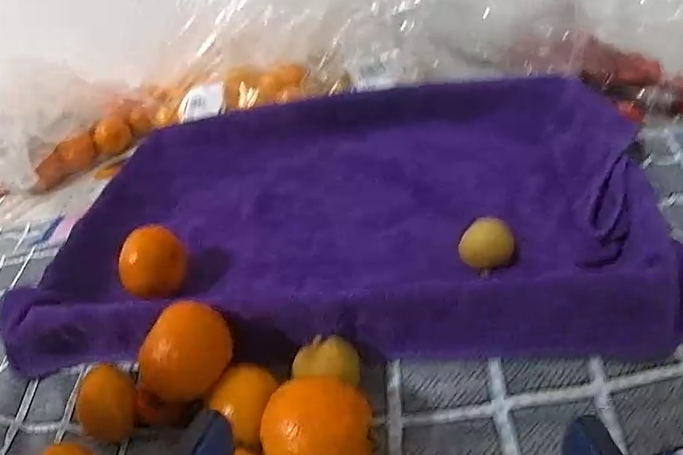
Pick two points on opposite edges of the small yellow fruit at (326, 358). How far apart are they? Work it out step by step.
Real size ≈ 2.5 cm
Edges: (296, 353), (359, 364)
Size in pixels = √((359 - 296)² + (364 - 353)²) = 64 px
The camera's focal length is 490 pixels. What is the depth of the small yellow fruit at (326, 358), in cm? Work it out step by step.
Distance from the camera = focal length × real size / size in pixels = 490 × 2.5 / 64 = 19.1 cm
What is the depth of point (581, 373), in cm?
18.8
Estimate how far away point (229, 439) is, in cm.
10.0
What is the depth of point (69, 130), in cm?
35.8
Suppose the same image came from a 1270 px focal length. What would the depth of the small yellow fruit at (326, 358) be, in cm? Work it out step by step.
Distance from the camera = focal length × real size / size in pixels = 1270 × 2.5 / 64 = 49.6 cm
